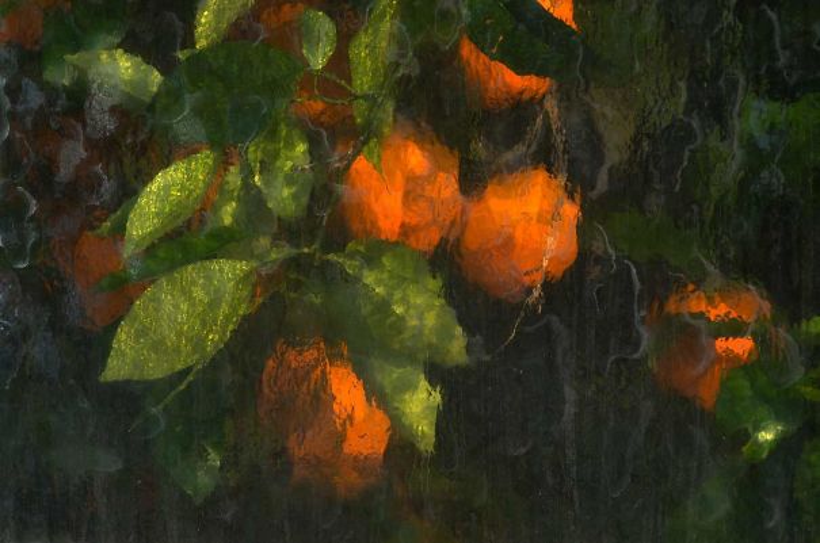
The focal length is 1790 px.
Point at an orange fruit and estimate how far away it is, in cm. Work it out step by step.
Pixel: (324, 417)
Edge pixels: (279, 341), (365, 488)
Apparent span = sqrt((365 - 279)^2 + (488 - 341)^2) = 170 px
Actual span ≈ 7.9 cm
Distance from the camera = focal length * actual span / apparent span = 1790 * 7.9 / 170 = 83.2 cm
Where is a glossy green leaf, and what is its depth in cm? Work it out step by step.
Pixel: (388, 328)
Edge pixels: (347, 249), (434, 442)
Apparent span = sqrt((434 - 347)^2 + (442 - 249)^2) = 212 px
Actual span ≈ 9.6 cm
Distance from the camera = focal length * actual span / apparent span = 1790 * 9.6 / 212 = 81.1 cm
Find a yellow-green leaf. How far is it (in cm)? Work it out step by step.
Pixel: (180, 320)
Edge pixels: (100, 379), (254, 264)
Apparent span = sqrt((254 - 100)^2 + (379 - 264)^2) = 192 px
Actual span ≈ 8.6 cm
Distance from the camera = focal length * actual span / apparent span = 1790 * 8.6 / 192 = 80.2 cm
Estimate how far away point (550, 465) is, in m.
0.814
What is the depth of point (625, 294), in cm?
79.9
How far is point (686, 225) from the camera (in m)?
0.791
